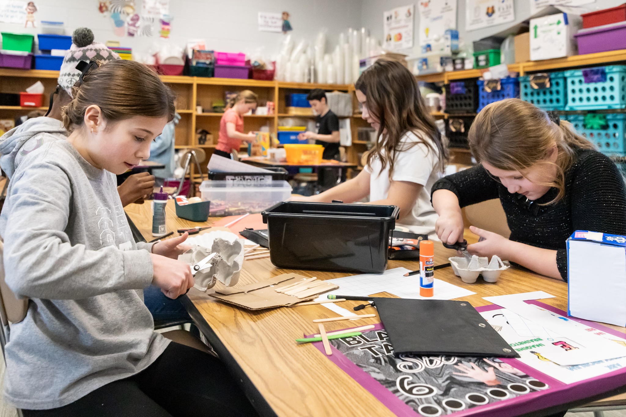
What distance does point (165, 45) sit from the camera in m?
5.98

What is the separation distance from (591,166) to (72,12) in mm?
6159

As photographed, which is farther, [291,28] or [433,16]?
[291,28]

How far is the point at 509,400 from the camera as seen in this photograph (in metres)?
0.70

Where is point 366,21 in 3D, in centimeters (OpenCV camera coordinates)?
(78, -271, 716)

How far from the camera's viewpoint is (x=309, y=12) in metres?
6.95

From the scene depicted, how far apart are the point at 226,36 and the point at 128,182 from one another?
506 cm

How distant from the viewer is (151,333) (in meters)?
1.10

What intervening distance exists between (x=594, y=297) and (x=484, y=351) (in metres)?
0.33

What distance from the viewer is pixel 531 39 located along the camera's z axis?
3627 mm

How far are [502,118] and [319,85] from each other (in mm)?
5531

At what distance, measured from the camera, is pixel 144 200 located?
269 centimetres

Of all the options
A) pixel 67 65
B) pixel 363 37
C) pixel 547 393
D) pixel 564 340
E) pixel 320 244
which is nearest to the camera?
pixel 547 393

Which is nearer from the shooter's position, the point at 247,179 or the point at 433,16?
the point at 247,179

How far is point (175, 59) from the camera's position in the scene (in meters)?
5.91

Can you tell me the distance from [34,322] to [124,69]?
0.55 m

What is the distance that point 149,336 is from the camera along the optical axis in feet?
3.54

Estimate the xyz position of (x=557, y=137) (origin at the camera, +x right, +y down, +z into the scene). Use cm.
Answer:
(67, -19, 135)

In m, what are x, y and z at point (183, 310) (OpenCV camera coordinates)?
(-0.43, 0.34, 1.64)

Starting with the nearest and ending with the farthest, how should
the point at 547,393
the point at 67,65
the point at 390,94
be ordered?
the point at 547,393
the point at 67,65
the point at 390,94

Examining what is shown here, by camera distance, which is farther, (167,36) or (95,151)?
(167,36)

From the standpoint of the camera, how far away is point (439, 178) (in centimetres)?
211

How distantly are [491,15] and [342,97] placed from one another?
2094mm
